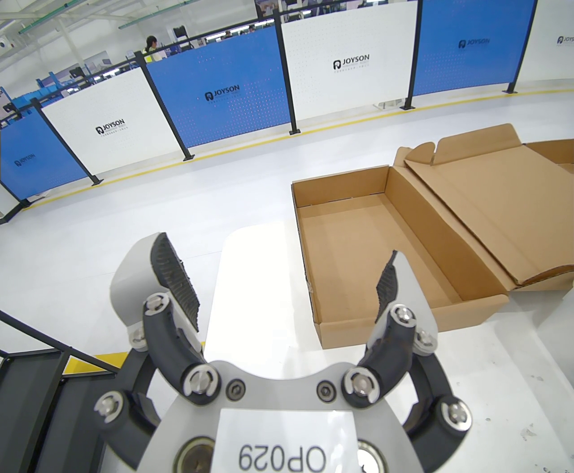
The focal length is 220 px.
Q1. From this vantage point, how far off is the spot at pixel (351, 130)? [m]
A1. 2.283 m

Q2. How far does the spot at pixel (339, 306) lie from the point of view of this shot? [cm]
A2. 31.4 cm

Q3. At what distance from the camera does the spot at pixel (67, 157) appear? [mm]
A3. 2556 mm

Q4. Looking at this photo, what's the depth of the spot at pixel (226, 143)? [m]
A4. 2.592 m

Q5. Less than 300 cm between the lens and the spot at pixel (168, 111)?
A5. yes

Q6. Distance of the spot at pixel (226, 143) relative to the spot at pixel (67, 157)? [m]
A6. 2.065 m

